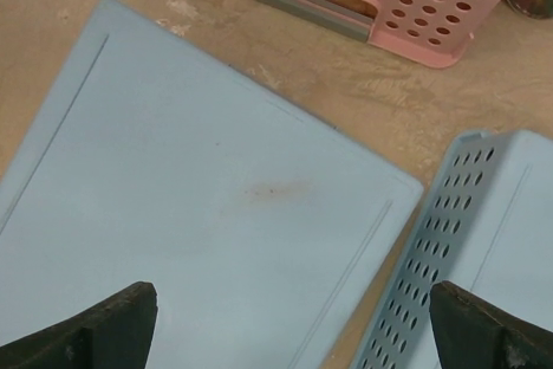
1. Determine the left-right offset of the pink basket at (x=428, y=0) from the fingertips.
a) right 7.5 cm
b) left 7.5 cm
a
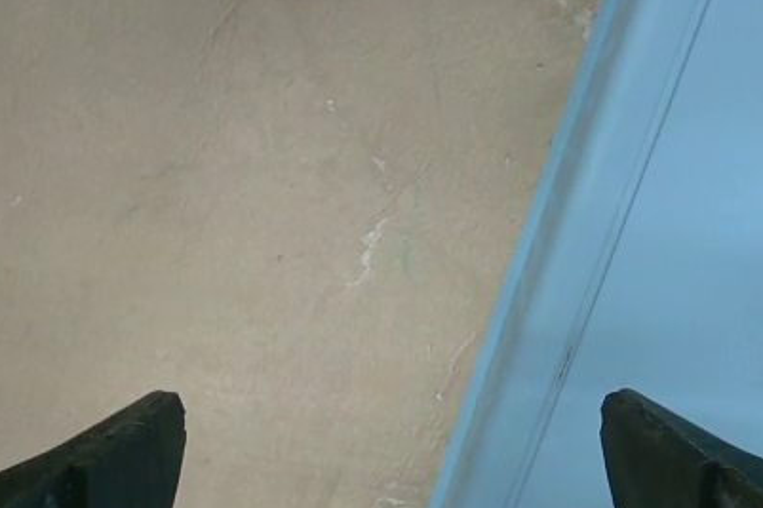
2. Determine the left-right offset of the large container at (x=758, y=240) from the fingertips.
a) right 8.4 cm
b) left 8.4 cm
a
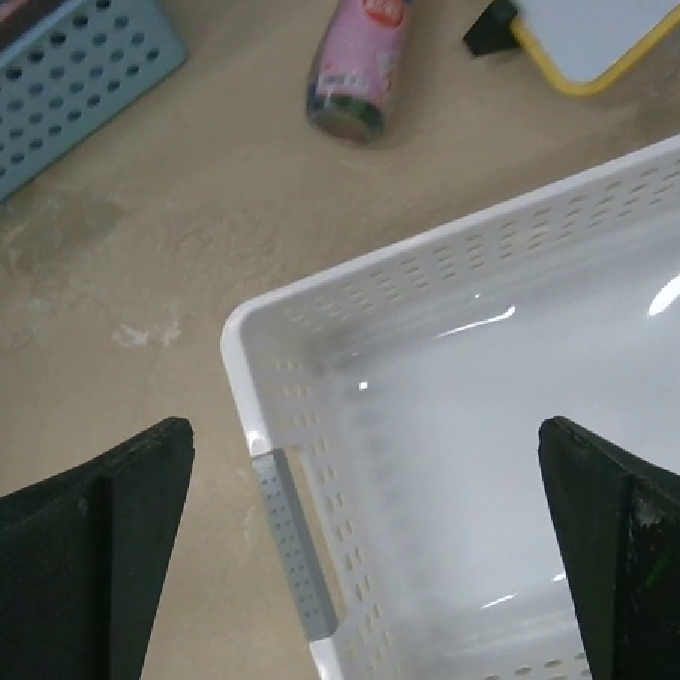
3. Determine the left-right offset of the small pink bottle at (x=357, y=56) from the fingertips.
left 0.5 cm
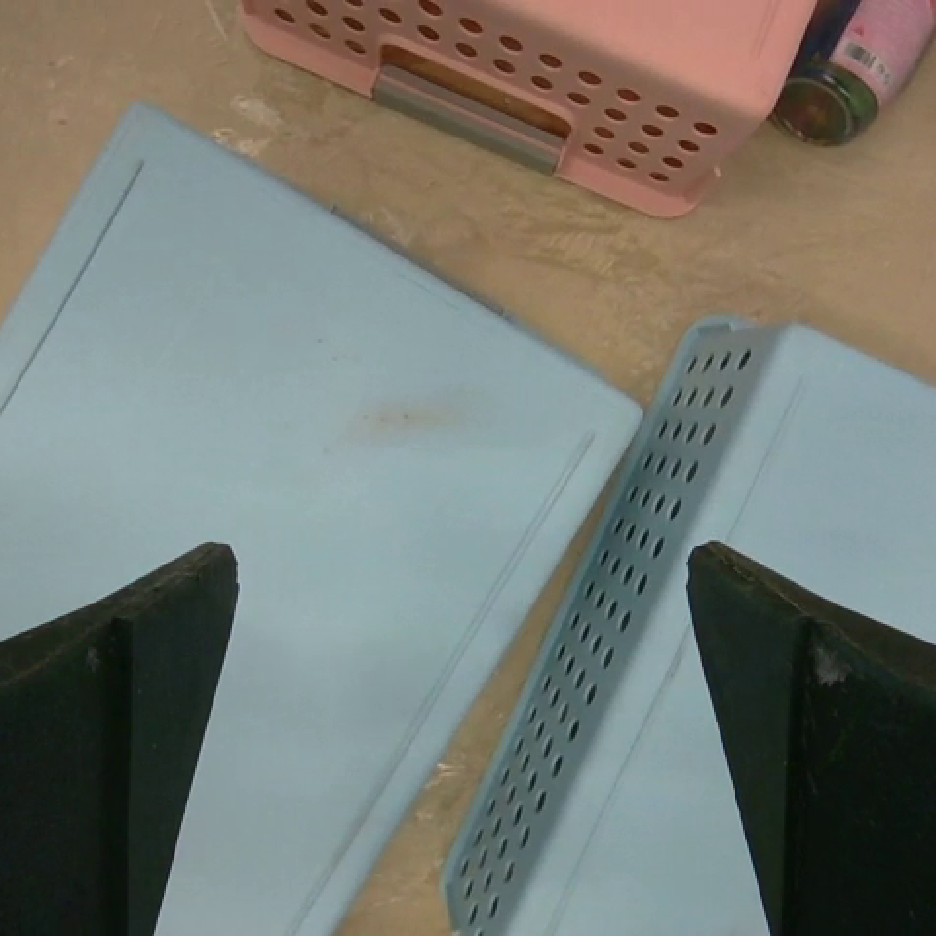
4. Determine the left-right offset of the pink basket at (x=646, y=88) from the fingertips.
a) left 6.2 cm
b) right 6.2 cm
b
